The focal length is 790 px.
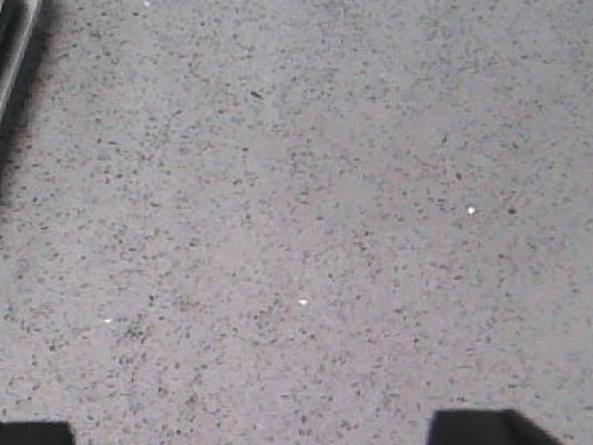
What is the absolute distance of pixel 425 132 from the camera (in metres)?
0.38

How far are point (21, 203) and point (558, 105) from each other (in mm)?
254

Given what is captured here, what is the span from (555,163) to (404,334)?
11.9 cm

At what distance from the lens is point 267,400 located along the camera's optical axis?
293 mm

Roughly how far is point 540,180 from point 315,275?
0.12 m

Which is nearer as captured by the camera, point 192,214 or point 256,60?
point 192,214

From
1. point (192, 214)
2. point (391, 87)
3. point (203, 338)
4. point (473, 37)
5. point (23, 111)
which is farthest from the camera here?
point (473, 37)

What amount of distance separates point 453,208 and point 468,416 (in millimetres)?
244

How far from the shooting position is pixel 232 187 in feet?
1.14

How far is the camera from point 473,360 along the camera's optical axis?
0.31 meters

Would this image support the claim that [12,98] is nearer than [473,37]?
Yes

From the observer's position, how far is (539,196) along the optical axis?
1.187ft

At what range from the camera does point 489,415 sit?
117 mm

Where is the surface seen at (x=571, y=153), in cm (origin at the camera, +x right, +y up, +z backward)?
(12.5, 3.1, -37.8)

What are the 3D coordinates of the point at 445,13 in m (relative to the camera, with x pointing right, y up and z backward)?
(0.077, 0.108, -0.425)

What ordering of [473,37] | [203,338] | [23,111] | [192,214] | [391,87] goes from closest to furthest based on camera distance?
[203,338] < [192,214] < [23,111] < [391,87] < [473,37]

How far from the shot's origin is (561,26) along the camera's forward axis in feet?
1.40

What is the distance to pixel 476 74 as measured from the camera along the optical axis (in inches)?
15.82

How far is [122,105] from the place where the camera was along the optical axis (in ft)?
1.20

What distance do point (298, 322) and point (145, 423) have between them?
2.82 inches

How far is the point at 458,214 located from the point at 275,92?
0.10 meters

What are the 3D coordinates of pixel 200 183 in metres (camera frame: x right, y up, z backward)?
(-0.042, 0.017, -0.346)

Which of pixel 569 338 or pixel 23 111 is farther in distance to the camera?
pixel 23 111
